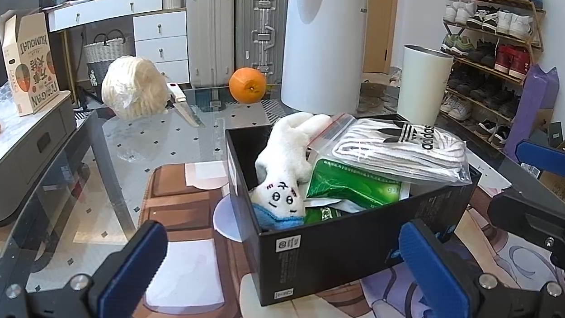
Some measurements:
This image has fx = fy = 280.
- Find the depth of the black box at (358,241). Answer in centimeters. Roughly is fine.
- That's 15 centimeters.
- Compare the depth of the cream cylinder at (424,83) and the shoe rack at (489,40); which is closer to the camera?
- The cream cylinder is closer.
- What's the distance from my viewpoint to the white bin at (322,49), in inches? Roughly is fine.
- Depth: 16 inches.
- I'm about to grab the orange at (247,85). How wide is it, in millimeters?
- Something like 65 millimeters.
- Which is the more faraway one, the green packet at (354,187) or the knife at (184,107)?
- The knife is the farther one.
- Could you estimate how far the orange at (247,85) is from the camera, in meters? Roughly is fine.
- I'd estimate 0.45 meters.
